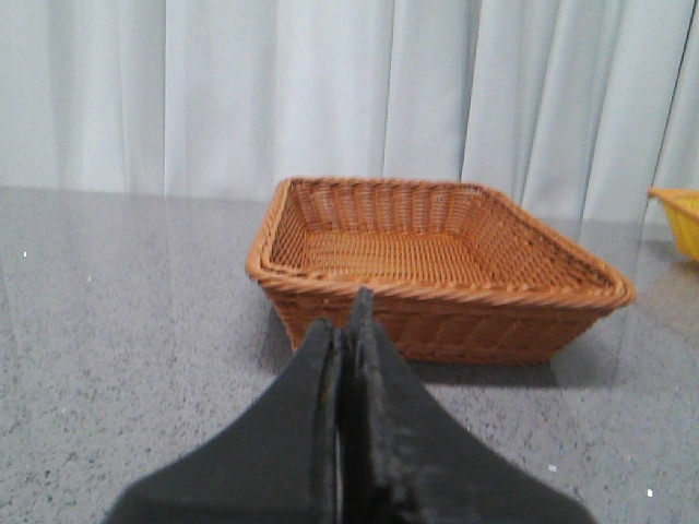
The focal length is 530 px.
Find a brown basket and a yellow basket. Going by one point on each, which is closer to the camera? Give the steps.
Brown basket: at (440, 266), depth ≈ 51.3 cm
Yellow basket: at (680, 202), depth ≈ 59.9 cm
Compare the depths: 51.3 < 59.9
Closer to the camera: brown basket
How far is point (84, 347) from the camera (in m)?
0.350
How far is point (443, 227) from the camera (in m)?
0.622
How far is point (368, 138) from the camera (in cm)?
76.8
